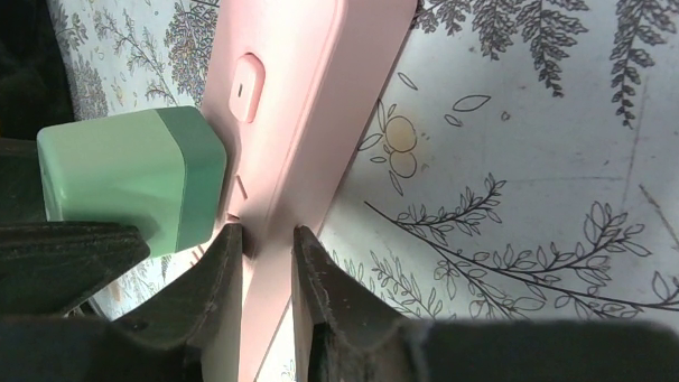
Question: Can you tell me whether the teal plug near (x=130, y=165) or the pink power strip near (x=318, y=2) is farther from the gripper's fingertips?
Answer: The pink power strip

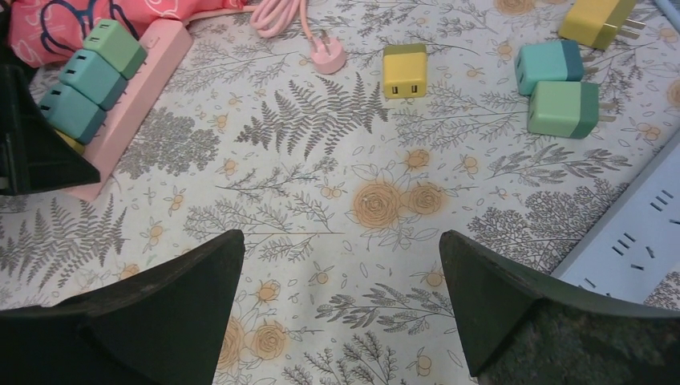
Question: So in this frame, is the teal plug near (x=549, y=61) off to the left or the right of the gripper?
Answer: Right

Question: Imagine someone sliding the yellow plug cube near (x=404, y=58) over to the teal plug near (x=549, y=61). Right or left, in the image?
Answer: Right

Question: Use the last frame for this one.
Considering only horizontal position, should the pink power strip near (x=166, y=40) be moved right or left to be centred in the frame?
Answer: Right

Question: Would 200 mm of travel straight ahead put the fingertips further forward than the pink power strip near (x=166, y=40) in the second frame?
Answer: No

